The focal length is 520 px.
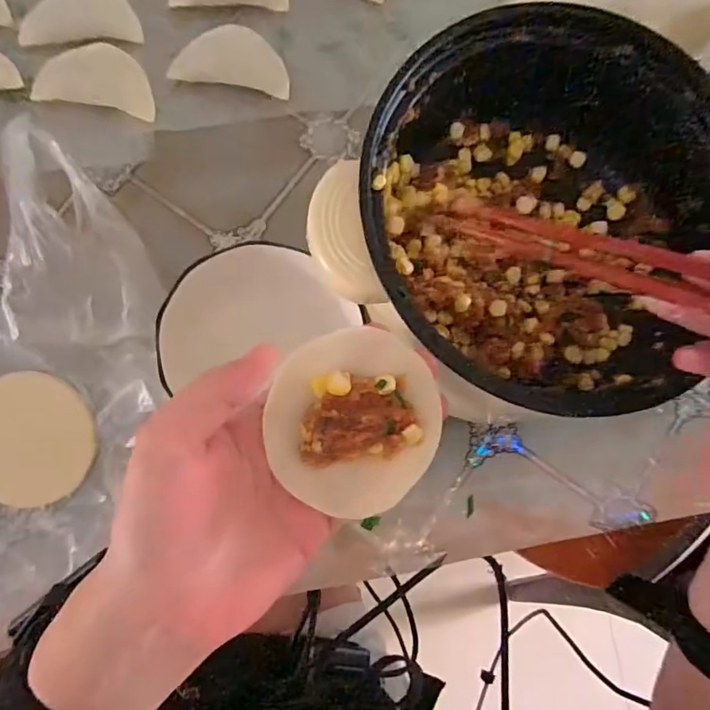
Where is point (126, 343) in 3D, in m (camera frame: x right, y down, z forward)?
(-0.138, -0.004, 0.312)

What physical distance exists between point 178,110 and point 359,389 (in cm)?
26.7

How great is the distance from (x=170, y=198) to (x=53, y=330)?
12.3cm

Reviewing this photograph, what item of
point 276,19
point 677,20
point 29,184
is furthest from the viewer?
point 276,19

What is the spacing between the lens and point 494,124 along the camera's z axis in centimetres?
32.9

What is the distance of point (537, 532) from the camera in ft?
1.078

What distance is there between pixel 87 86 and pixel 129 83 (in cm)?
2.7

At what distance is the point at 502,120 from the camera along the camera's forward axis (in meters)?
0.330

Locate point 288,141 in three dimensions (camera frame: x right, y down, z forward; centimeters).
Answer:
(-4.8, -14.3, 38.5)

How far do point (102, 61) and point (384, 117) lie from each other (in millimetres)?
230

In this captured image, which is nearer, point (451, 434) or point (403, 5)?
point (451, 434)

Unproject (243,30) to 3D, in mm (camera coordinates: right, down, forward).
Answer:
(-79, -218, 395)

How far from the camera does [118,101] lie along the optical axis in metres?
0.367

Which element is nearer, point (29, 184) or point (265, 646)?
point (29, 184)

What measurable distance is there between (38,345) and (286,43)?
0.869 feet

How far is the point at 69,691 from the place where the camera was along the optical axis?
174 mm

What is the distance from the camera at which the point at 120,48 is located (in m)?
0.379

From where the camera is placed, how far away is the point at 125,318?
298 mm

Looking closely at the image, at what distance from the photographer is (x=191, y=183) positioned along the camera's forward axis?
37.2cm

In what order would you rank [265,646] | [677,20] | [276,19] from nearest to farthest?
[265,646] < [677,20] < [276,19]

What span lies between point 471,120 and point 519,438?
0.648 ft

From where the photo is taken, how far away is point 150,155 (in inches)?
14.58

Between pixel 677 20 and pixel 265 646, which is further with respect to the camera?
pixel 677 20
